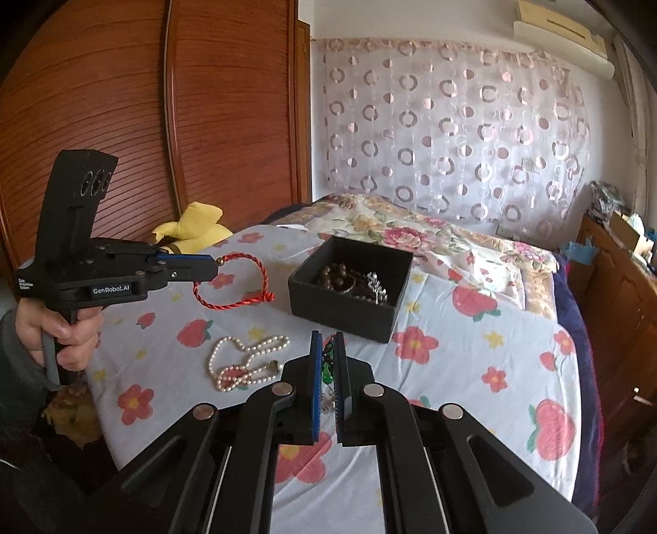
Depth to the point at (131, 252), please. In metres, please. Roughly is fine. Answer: 0.17 m
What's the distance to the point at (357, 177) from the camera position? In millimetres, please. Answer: 2125 mm
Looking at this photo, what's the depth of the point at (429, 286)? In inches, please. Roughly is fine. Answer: 15 in
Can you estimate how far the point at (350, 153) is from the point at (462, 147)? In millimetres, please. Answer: 973 mm
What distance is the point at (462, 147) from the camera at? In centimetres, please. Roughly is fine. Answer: 153 cm
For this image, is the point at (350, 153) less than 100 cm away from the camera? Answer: no
